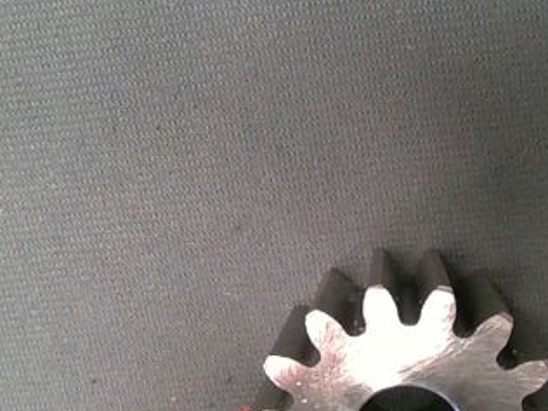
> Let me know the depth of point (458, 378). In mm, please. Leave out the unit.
81
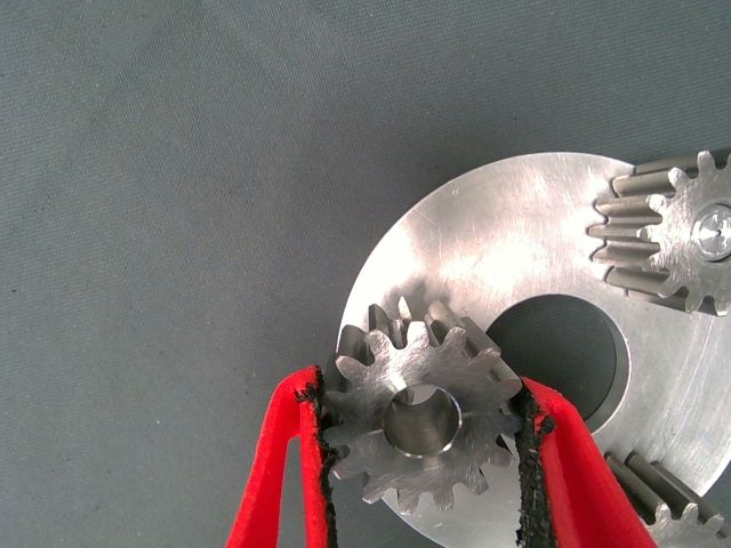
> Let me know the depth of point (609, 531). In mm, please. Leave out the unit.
62
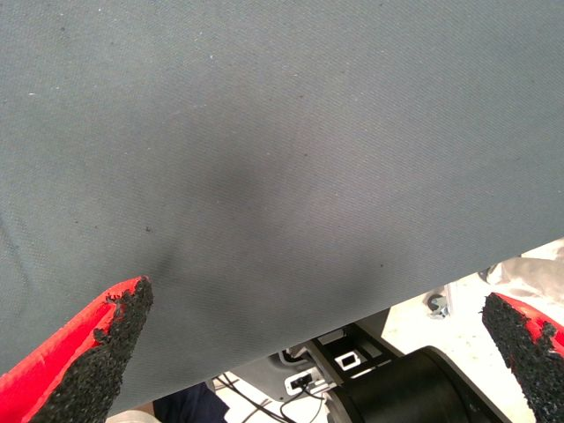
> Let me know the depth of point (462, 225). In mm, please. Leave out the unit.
183
